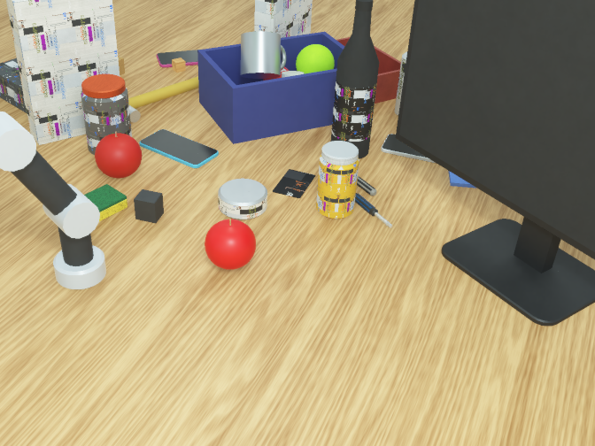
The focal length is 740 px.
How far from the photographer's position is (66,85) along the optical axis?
1393mm

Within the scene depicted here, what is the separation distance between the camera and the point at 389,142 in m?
1.480

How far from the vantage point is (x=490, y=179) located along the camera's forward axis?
1.166m

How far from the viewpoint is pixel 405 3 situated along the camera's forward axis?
2189 millimetres

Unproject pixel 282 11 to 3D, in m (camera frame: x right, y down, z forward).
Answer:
(-0.033, -0.478, 1.673)

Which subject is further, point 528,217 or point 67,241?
point 528,217

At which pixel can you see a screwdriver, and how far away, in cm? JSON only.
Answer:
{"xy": [370, 209], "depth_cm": 127.5}

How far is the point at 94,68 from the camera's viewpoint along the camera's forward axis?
1407 millimetres

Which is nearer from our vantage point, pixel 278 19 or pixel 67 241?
pixel 67 241

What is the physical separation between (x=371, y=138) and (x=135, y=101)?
0.503m

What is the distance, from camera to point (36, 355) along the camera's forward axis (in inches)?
38.37

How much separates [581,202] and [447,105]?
26.6cm

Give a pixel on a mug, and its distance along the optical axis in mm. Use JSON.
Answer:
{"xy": [261, 55], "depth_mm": 1496}

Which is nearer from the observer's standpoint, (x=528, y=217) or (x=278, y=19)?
(x=528, y=217)

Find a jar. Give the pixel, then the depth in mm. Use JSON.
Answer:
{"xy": [337, 180], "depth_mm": 1214}

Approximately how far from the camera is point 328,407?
3.051 ft

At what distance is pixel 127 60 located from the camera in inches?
69.81

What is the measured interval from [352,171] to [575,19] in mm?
405

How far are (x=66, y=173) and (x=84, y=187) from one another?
0.207 feet

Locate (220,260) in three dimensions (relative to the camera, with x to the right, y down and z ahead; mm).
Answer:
(-115, 57, 1105)
